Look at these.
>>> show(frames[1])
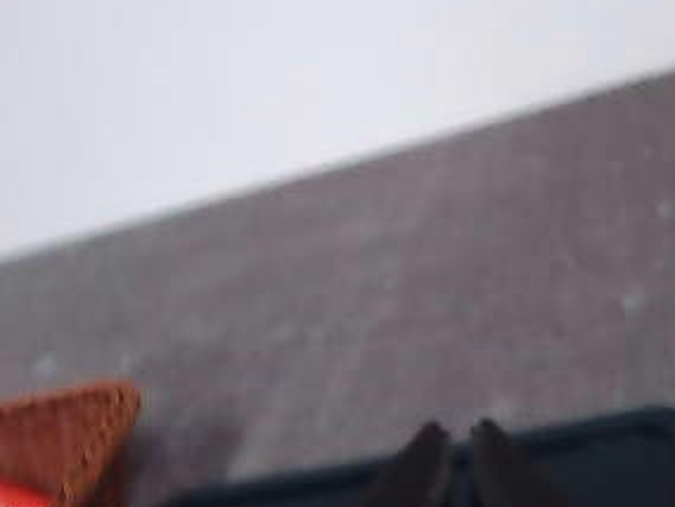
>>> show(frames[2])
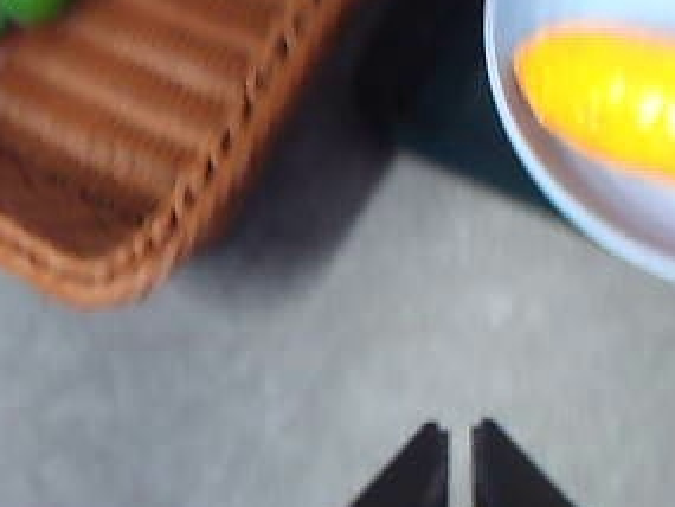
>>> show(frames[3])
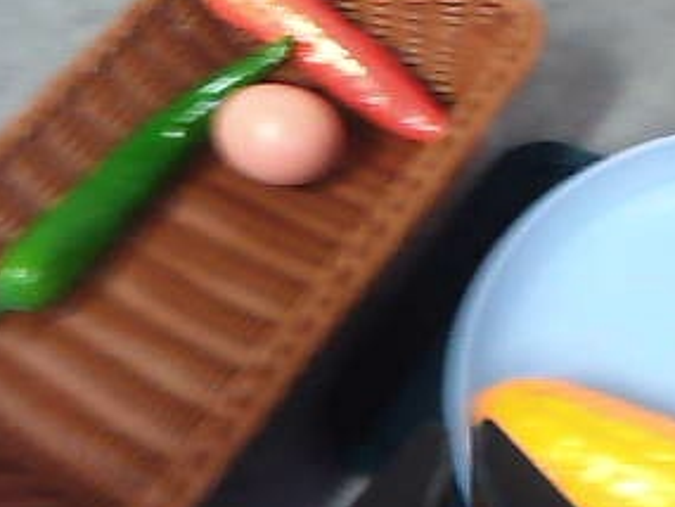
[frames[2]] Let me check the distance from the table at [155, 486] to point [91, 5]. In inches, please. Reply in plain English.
~8.0 in
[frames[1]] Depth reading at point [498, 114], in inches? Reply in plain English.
Maybe 31.7 in.
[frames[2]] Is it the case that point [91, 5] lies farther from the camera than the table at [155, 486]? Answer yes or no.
Yes
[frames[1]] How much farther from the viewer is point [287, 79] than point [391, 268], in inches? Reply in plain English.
6.6 in, approximately.
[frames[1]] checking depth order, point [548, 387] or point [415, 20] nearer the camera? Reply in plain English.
point [548, 387]
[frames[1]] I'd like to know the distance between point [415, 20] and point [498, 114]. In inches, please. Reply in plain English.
It comes to 3.8 in.
